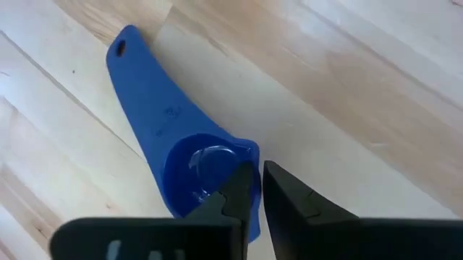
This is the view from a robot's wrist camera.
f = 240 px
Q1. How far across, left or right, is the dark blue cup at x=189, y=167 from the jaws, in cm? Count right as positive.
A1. -3.3

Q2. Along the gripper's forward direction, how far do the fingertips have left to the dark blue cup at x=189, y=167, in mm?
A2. 9

